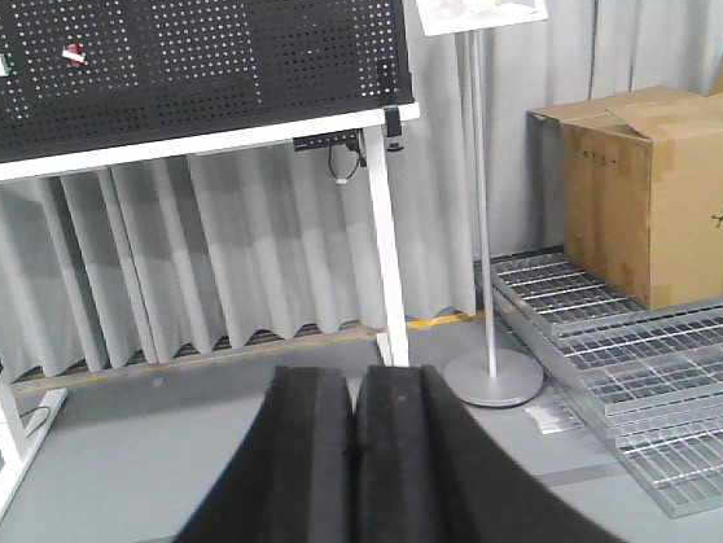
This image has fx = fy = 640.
Camera distance of the spot at pixel <395, 277>? Give it in m. Roughly is fine.
roughly 1.7 m
what depth is the spot at pixel <560, 108> at
Give it in m. Roughly is fine.
roughly 2.1 m
how far away is the spot at pixel <509, 388> from the camera in this shot
Give it in m. Roughly is fine.
roughly 1.8 m
Estimate the real-world distance between the spot at pixel <560, 108> and the spot at pixel <233, 130>. Give it in m. Roughly is fine.
roughly 1.3 m
How far is the spot at pixel <188, 441> from where the picture was taken? Give it in m. Roughly is fine.
roughly 1.8 m
